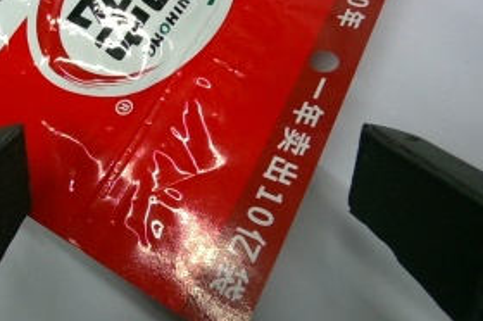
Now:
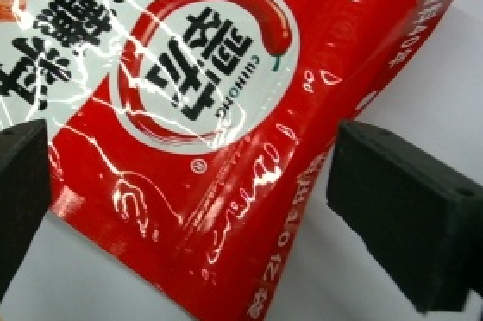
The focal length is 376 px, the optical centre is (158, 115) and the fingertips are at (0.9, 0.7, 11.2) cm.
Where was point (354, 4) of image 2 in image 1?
out of view
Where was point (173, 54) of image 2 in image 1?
out of view
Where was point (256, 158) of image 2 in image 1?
[188, 94]
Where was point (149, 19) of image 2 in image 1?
out of view
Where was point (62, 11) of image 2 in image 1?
out of view
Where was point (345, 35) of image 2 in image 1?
out of view
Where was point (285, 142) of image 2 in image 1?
[223, 75]
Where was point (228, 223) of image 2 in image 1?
[157, 165]
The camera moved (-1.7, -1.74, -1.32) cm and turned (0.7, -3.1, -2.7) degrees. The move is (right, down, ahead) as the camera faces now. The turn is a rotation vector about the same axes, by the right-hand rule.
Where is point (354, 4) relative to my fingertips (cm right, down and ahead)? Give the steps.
Match in image 1: out of view, so can't triangulate
Depth ≈ 14.1 cm
Right of the camera = (x − centre x) × depth / focal length = (354 − 158) × 14.1 / 376 = 7.3 cm
Down from the camera = (y − centre y) × depth / focal length = (4 − 115) × 14.1 / 376 = -4.2 cm
From the fingertips = (right, down, depth) − fingertips = (7.3, -4.2, 14.1) − (0.9, 0.7, 11.2) = (6.4, -4.9, 2.9) cm
Between the fingers? no
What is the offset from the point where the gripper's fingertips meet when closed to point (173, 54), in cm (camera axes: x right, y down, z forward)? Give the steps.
Match in image 1: out of view, so can't triangulate
Depth ≈ 14.0 cm
Right of the camera = (x − centre x) × depth / focal length = (173 − 158) × 14.0 / 376 = 0.6 cm
Down from the camera = (y − centre y) × depth / focal length = (54 − 115) × 14.0 / 376 = -2.3 cm
From the fingertips = (right, down, depth) − fingertips = (0.6, -2.3, 14.0) − (0.9, 0.7, 11.2) = (-0.3, -3.0, 2.8) cm
Between the fingers? no
